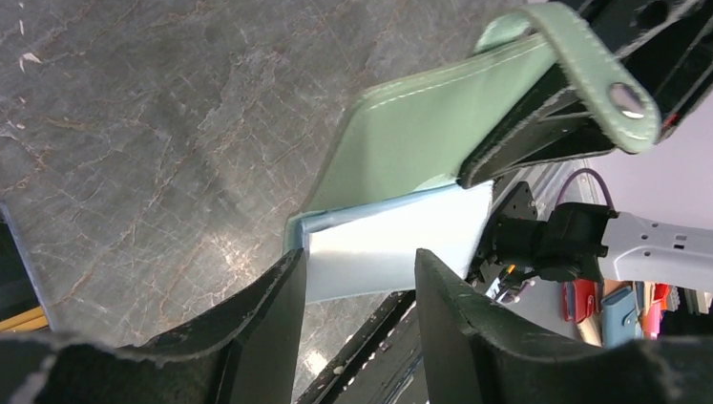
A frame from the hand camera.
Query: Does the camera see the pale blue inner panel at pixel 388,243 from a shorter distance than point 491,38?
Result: no
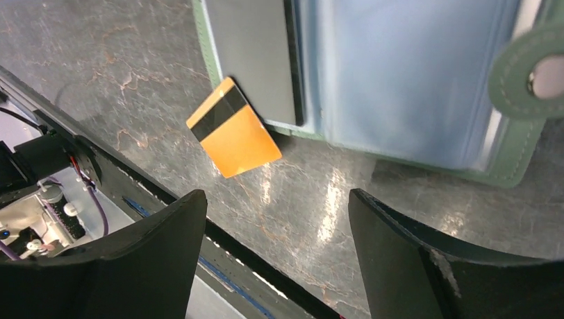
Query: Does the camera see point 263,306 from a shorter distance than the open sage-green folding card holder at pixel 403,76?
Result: no
